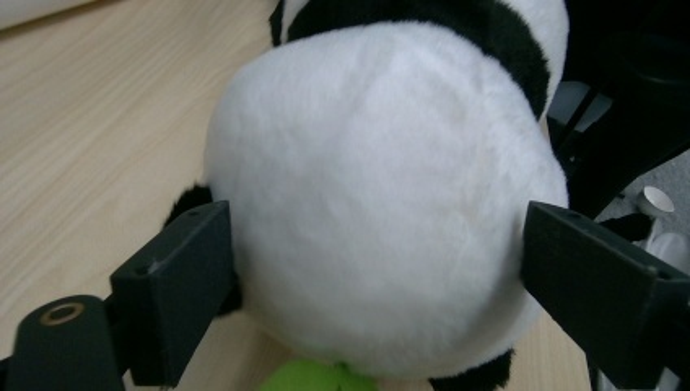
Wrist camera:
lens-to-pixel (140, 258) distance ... 6.5 cm
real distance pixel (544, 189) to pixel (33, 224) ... 21.2 cm
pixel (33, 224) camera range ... 16.4 cm
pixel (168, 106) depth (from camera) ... 22.1 cm
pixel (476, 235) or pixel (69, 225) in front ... pixel (476, 235)
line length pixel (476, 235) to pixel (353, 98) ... 4.8 cm
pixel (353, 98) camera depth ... 9.5 cm
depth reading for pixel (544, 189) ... 9.8 cm
